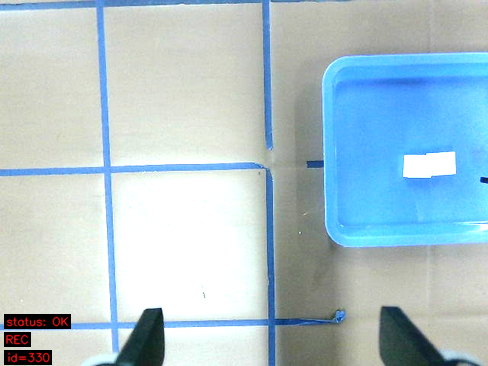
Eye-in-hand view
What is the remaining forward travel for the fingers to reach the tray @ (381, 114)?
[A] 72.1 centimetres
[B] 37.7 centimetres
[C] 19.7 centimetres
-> B
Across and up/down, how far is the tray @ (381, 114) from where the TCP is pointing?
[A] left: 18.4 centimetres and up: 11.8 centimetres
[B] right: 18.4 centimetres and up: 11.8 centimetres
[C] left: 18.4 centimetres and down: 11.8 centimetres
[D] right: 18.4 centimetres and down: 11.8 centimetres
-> B
